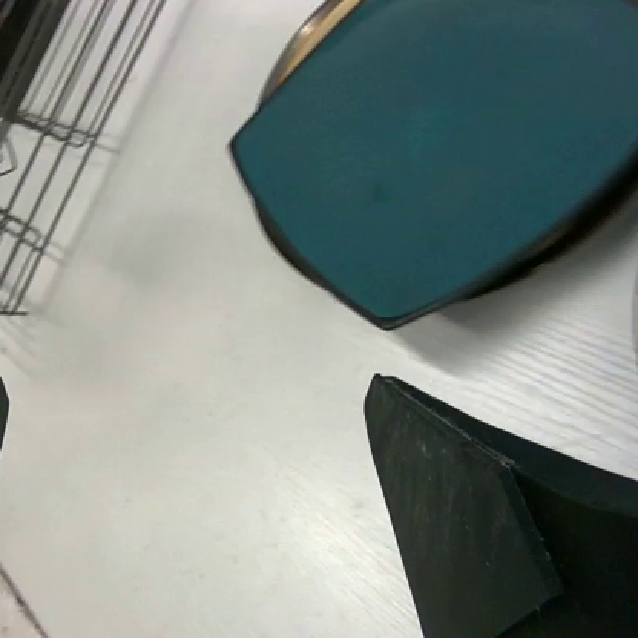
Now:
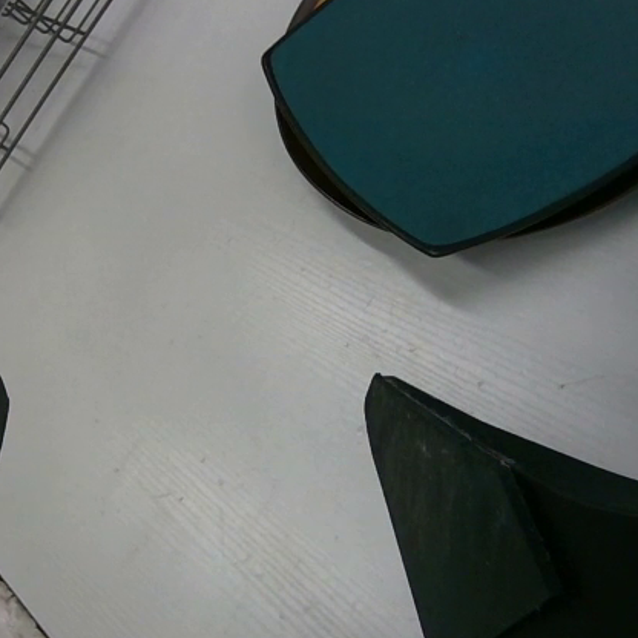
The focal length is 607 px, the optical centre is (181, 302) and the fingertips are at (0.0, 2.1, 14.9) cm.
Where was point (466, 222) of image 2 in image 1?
[419, 289]
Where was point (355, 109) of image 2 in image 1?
[315, 185]
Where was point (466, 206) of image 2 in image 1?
[419, 273]
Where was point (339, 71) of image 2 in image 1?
[300, 148]
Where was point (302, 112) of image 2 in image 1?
[269, 194]
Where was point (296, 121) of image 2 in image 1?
[263, 204]
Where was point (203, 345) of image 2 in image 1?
[214, 423]
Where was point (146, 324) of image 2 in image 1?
[165, 405]
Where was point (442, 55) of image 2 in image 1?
[394, 118]
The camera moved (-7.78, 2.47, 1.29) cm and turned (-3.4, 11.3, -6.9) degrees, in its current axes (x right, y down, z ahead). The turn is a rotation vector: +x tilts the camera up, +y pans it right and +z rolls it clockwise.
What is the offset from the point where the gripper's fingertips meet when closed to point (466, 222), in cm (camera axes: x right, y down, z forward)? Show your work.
In image 1: (419, 289)
Lens distortion: small
Without the rotation = (419, 289) rotated by (3.4, -11.3, 6.9) degrees = (292, 275)
Disparity in x = 292 - 466 = -174 px
Pixels from centre = 292 - 181 = 111 px
Depth = (focal length × move right - pixels from centre × move ahead) / disparity = (607 × (-7.78) - 111 × 1.29) / (-174) = (-4722.46 - 143.19) / (-174) = -4865.65 / (-174) = 28.0 cm
Right of the camera = (x - centre x) × depth / focal length = (466 - 181) × 28.0 / 607 = 13.1 cm
Down from the camera = (y - centre y) × depth / focal length = (222 - 302) × 28.0 / 607 = -3.7 cm
Offset = (right, down, depth) - fingertips = (13.1, -3.7, 28.0) - (0.0, 2.1, 14.9) = (13.1, -5.8, 13.1) cm
Between the fingers? no
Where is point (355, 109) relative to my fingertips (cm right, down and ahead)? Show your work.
In image 1: (315, 185)
Lens distortion: small
Without the rotation = (315, 185) rotated by (3.4, -11.3, 6.9) degrees = (209, 160)
Disparity in x = 209 - 355 = -146 px
Pixels from centre = 209 - 181 = 28 px
Depth = (focal length × move right - pixels from centre × move ahead) / disparity = (607 × (-7.78) - 28 × 1.29) / (-146) = (-4722.46 - 36.12) / (-146) = -4758.58 / (-146) = 32.6 cm
Right of the camera = (x - centre x) × depth / focal length = (355 - 181) × 32.6 / 607 = 9.3 cm
Down from the camera = (y - centre y) × depth / focal length = (109 - 302) × 32.6 / 607 = -10.4 cm
Offset = (right, down, depth) - fingertips = (9.3, -10.4, 32.6) - (0.0, 2.1, 14.9) = (9.3, -12.5, 17.7) cm
Between the fingers? no
